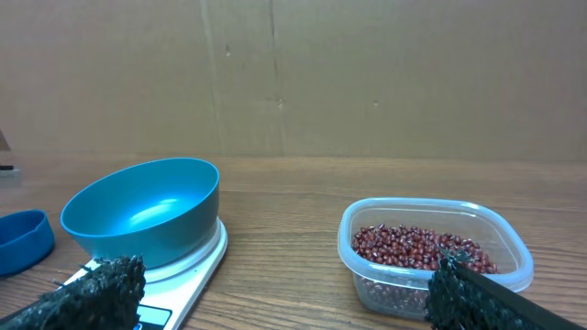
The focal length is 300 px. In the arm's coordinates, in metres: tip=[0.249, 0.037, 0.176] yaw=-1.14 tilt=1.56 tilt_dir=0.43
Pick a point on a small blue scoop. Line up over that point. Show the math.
Small blue scoop: at (27, 238)
Where the gripper would land: below the picture
Gap right in the picture: about -0.342 m
Gap up in the picture: about 0.219 m
Picture right, in the arm's axes = (cos(yaw), sin(yaw)) = (cos(-1.14), sin(-1.14)) = (0.418, -0.909)
Picture up, in the arm's axes = (-sin(yaw), cos(yaw)) = (0.909, 0.418)
Move = gap right * picture right + gap up * picture up = -0.342 * (0.418, -0.909) + 0.219 * (0.909, 0.418) = (0.056, 0.402) m
Target = tip + move = (0.249, 0.037) + (0.056, 0.402) = (0.305, 0.439) m
Distance to move = sqrt(0.056^2 + 0.402^2) = 0.406 m
Lined up before moving (within 0.02 m)? 0.406 >= 0.02, so no
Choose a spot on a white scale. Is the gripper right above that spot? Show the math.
White scale: at (178, 280)
Where the gripper would land: below the picture
Gap right in the picture: about -0.132 m
Gap up in the picture: about 0.160 m
Picture right, in the arm's axes = (cos(yaw), sin(yaw)) = (cos(-1.14), sin(-1.14)) = (0.418, -0.909)
Picture up, in the arm's axes = (-sin(yaw), cos(yaw)) = (0.909, 0.418)
Move = gap right * picture right + gap up * picture up = -0.132 * (0.418, -0.909) + 0.160 * (0.909, 0.418) = (0.090, 0.187) m
Target = tip + move = (0.249, 0.037) + (0.090, 0.187) = (0.339, 0.224) m
Distance to move = sqrt(0.090^2 + 0.187^2) = 0.208 m
Lined up (within 0.02 m)? 0.208 >= 0.02, so no
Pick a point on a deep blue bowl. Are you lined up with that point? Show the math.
Deep blue bowl: at (143, 212)
Where the gripper would land: below the picture
Gap right in the picture: about -0.213 m
Gap up in the picture: about 0.263 m
Picture right, in the arm's axes = (cos(yaw), sin(yaw)) = (cos(-1.14), sin(-1.14)) = (0.418, -0.909)
Picture up, in the arm's axes = (-sin(yaw), cos(yaw)) = (0.909, 0.418)
Move = gap right * picture right + gap up * picture up = -0.213 * (0.418, -0.909) + 0.263 * (0.909, 0.418) = (0.150, 0.304) m
Target = tip + move = (0.249, 0.037) + (0.150, 0.304) = (0.399, 0.341) m
Distance to move = sqrt(0.150^2 + 0.304^2) = 0.339 m
Lined up (within 0.02 m)? 0.339 >= 0.02, so no
